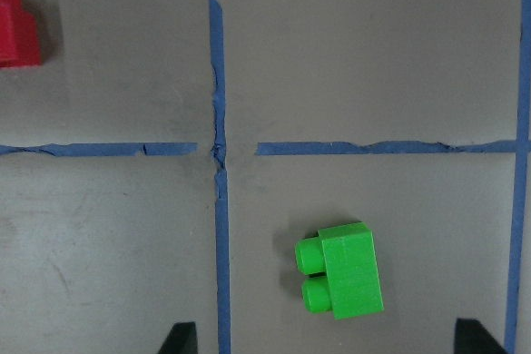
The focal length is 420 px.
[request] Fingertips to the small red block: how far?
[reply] The fingertips are 27.6 cm from the small red block.
